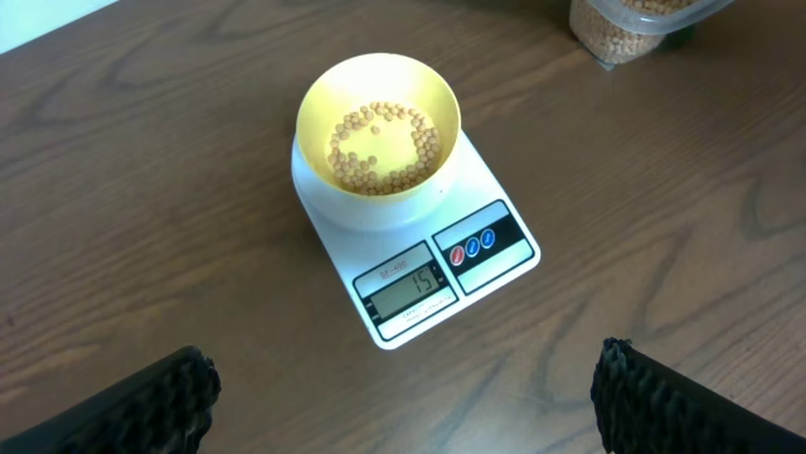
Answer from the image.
**Question:** Looking down from my wrist, is the pale-yellow bowl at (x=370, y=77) off to my left?
**Answer:** Yep

**Question:** Looking down the gripper's axis, how far ahead of the tips is the white scale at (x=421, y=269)? (in cm)
**Answer:** 20.8cm

**Question:** how much to nudge the hand left or right for the white scale
(in cm)
**Answer:** 1.2cm right

**Question:** The pale-yellow bowl: still ahead of the fingertips after they advance 60cm in the direction they face?
**Answer:** Nope

